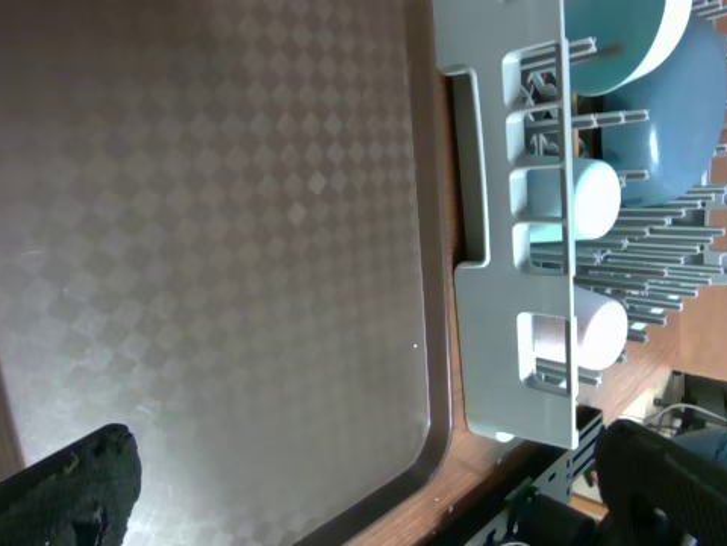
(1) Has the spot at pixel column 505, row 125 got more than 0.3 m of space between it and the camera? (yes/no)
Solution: Yes.
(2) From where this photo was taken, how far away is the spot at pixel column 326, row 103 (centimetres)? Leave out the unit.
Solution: 31.2
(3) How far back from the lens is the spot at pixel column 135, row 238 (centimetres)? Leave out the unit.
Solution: 24.3
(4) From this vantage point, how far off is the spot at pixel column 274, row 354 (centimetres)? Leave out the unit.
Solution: 30.4
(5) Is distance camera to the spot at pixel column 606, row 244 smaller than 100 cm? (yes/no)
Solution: Yes.
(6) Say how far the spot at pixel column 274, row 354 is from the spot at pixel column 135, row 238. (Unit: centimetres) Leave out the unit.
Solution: 10.8
